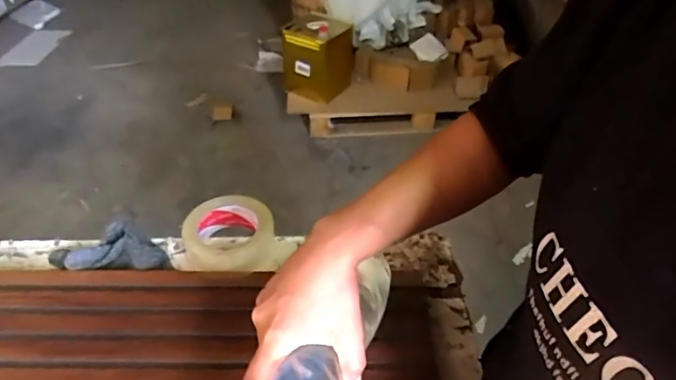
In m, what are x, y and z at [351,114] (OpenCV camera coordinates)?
(0.061, -0.344, 2.295)

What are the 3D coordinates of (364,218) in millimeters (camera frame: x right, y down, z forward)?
(21, 23, 400)

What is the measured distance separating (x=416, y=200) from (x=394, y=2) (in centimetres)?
238.5

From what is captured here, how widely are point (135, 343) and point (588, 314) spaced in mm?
437

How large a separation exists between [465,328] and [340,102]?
5.960ft

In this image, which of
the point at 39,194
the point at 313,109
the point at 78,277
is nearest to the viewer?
the point at 78,277

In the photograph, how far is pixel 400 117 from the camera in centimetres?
233.3

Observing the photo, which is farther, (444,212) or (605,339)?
(444,212)

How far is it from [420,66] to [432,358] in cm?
213.4

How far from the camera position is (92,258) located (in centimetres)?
59.5

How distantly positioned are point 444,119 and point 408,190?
204.3 cm

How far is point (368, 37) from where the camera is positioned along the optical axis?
2533mm

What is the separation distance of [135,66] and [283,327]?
2677mm

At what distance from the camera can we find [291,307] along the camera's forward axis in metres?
0.377

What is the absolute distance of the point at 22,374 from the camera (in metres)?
0.488

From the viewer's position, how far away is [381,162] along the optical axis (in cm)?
218.0

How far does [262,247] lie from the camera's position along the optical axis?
2.009 ft

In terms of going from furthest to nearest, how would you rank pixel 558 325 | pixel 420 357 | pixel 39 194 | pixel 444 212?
pixel 39 194
pixel 420 357
pixel 444 212
pixel 558 325

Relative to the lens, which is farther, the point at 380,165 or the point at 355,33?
the point at 355,33

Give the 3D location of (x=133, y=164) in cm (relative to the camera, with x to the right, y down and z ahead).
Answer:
(-84.7, -10.5, 205.3)

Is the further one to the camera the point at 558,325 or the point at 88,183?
the point at 88,183

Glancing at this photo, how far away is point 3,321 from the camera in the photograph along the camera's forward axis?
0.531 meters

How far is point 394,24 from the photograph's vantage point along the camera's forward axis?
2.642 meters
